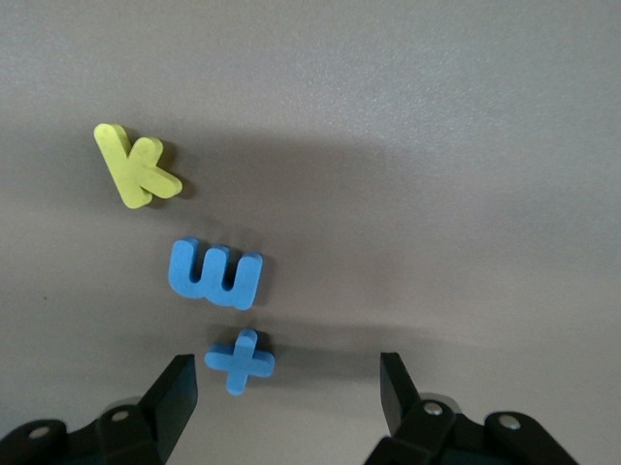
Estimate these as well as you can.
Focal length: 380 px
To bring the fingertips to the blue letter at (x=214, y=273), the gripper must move 2.9 cm to the left, 4.5 cm up and 0.7 cm back.
